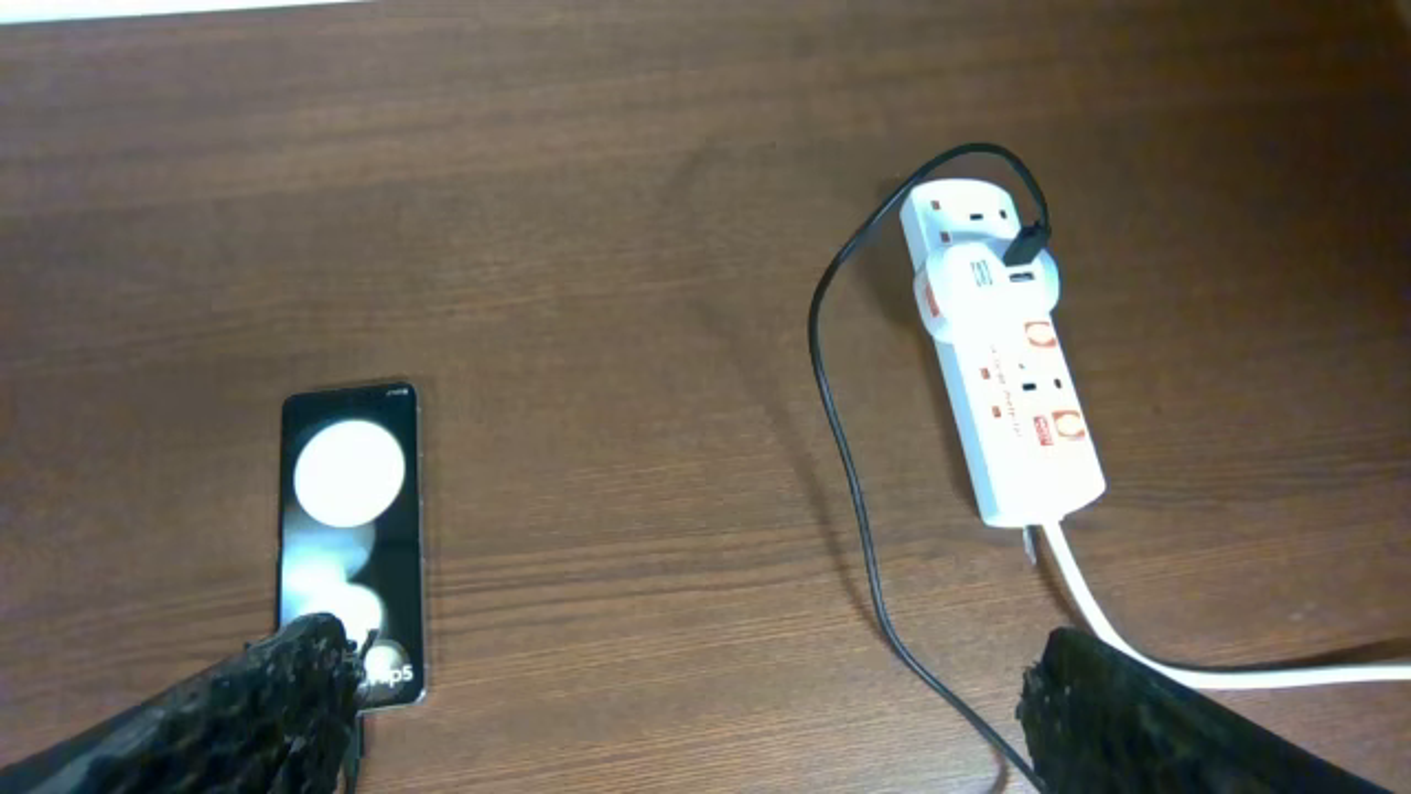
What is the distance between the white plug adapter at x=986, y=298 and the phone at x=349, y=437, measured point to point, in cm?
Straight line: 34.7 cm.

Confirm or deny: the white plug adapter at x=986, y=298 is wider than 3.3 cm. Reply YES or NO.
YES

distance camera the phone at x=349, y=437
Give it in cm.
That's 38.3 cm.

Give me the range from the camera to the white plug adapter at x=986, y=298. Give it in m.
0.375 m.

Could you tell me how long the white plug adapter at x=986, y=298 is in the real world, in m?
I'd put the white plug adapter at x=986, y=298 at 0.210 m.

